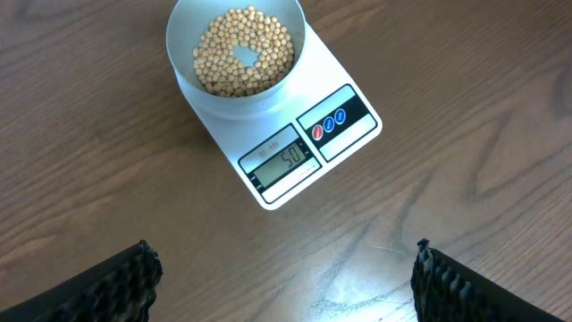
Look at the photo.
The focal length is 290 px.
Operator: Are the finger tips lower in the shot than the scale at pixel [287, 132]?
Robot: yes
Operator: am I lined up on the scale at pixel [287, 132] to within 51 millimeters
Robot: yes
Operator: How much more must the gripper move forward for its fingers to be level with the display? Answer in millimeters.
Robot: about 196 millimeters
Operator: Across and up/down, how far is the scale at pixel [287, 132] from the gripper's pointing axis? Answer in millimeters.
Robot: left 1 millimeter, down 32 millimeters
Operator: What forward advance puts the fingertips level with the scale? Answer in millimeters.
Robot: about 207 millimeters
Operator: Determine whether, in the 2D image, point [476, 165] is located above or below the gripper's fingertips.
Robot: above
